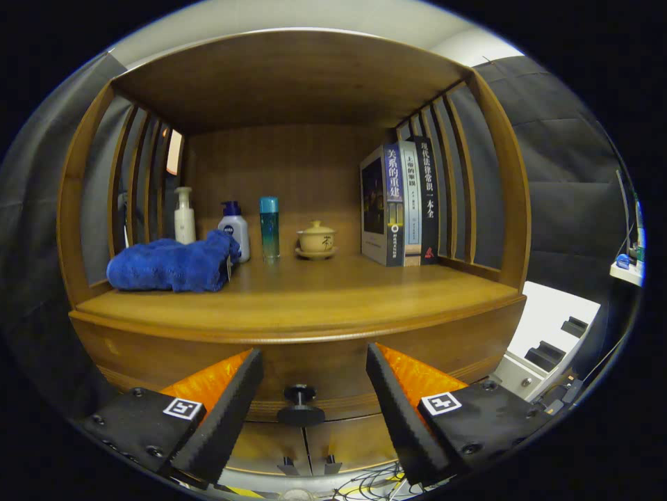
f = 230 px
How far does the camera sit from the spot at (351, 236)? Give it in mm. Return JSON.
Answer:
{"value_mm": 557}
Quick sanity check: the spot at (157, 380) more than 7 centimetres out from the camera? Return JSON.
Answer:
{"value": true}
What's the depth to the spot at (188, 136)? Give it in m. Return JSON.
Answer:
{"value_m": 0.42}
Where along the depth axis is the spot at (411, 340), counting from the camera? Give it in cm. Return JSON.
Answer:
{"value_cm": 17}
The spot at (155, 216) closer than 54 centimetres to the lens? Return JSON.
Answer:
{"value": true}
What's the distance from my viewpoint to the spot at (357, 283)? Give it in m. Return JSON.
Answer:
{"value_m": 0.29}
